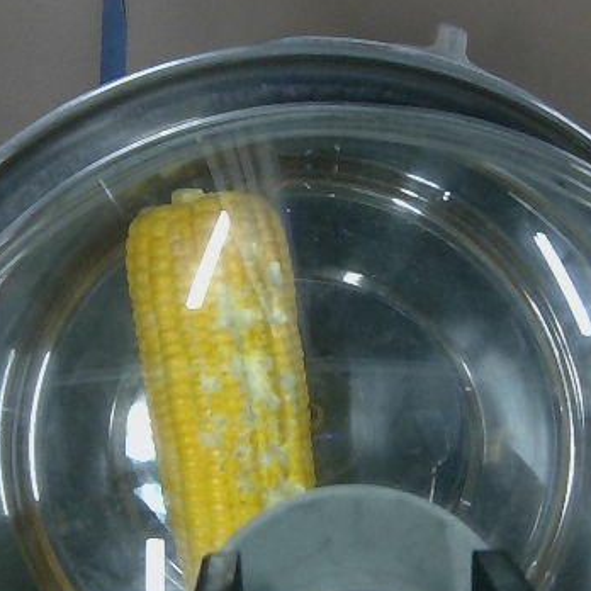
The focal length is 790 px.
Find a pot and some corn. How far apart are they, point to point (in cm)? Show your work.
Pot: pixel (534, 360), depth: about 26.4 cm
Corn: pixel (209, 258), depth: about 22.9 cm
Gap across the image: about 10.9 cm
Depth gap = 26.4 - 22.9 = 3.5 cm
Distance = sqrt(gap across the image^2 + depth gap^2) = sqrt(10.9^2 + 3.5^2) = 11.4 cm
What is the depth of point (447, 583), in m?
0.155
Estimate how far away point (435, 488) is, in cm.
27.5
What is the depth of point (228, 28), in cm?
31.8
